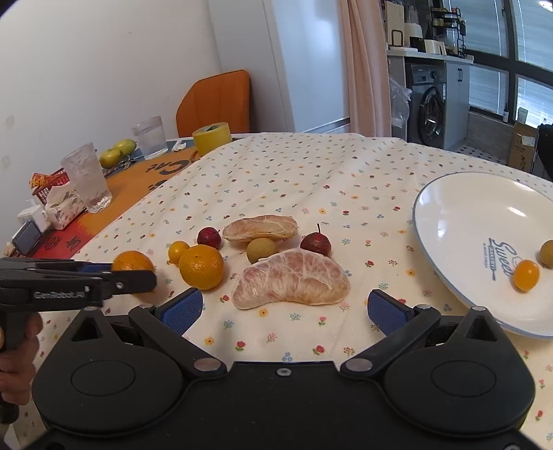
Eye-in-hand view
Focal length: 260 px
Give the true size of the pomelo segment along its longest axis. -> close to 8cm
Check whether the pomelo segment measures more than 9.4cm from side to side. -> nope
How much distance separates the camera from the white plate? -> Somewhere near 22cm.
